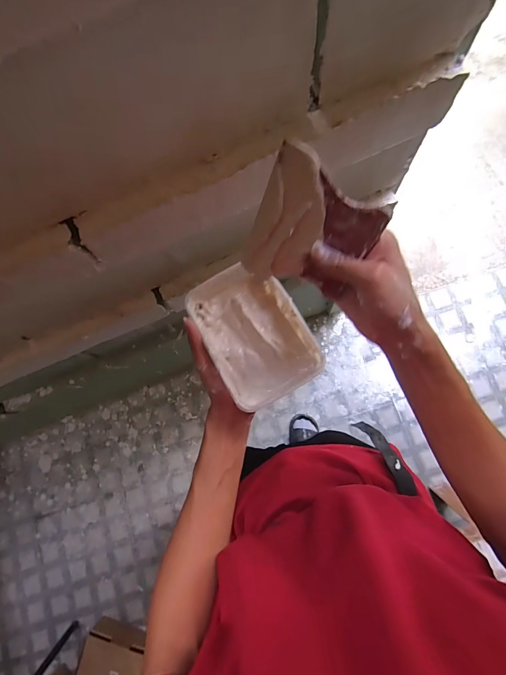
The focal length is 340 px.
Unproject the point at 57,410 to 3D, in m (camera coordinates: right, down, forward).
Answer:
(-0.868, 0.325, 1.512)

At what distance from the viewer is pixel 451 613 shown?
0.21 metres

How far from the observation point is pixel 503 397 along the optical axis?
1404 mm

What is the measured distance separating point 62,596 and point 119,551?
28.1 cm

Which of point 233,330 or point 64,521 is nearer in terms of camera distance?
point 233,330

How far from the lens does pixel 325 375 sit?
1481mm

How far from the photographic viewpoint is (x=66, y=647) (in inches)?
52.76

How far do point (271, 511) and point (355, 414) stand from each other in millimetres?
1096

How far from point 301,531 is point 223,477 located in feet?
0.35

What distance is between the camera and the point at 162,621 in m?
0.34

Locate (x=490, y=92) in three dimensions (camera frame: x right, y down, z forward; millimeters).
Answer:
(1085, -1119, 1558)

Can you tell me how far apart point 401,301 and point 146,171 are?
334 millimetres

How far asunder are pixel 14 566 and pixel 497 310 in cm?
230.4

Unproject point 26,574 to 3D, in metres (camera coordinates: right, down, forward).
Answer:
(-0.950, 0.990, 1.426)

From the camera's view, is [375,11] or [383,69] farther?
[383,69]

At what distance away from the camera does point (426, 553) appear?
0.957 ft

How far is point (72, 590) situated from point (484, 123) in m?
2.68

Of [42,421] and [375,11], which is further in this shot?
[42,421]

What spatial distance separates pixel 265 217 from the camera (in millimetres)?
313

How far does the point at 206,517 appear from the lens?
0.39 m

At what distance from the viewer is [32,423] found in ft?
4.92

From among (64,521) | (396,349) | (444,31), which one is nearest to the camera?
(396,349)

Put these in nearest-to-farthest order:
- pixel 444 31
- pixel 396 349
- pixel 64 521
pixel 396 349 → pixel 444 31 → pixel 64 521
